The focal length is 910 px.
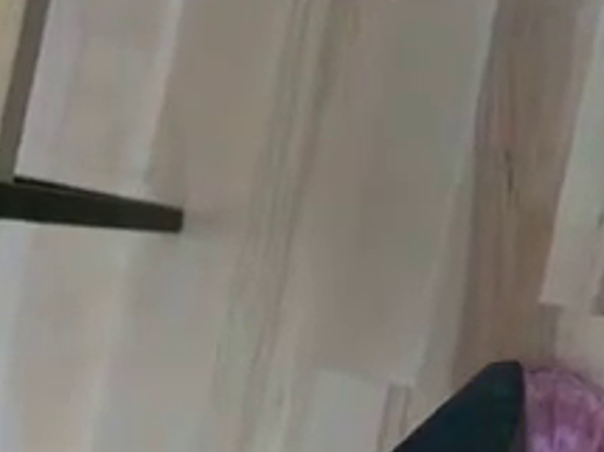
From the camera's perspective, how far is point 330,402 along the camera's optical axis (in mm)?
405

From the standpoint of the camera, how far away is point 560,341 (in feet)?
1.249

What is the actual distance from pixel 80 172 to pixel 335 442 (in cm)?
16.3

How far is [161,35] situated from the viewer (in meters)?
0.425

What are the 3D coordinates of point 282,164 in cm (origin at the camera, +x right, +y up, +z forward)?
(-0.6, 2.7, 41.2)

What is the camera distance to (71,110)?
435 millimetres

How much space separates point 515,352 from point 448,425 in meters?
0.312

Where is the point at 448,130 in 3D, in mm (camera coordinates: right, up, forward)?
(64, 42, 394)

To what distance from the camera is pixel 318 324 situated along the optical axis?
0.407 meters

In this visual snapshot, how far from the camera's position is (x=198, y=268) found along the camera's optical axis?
0.420 meters

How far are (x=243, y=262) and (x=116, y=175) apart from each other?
0.222 feet

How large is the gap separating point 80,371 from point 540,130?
0.229 m

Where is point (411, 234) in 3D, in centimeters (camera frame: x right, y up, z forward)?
(4.8, -0.4, 39.7)

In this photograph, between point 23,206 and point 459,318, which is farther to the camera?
point 459,318

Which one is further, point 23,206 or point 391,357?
point 391,357

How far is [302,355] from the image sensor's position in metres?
0.408

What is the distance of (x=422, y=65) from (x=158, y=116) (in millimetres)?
118

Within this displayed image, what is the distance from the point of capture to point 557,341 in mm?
381

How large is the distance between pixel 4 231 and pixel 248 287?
11.1 centimetres

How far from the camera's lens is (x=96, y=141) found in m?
0.432
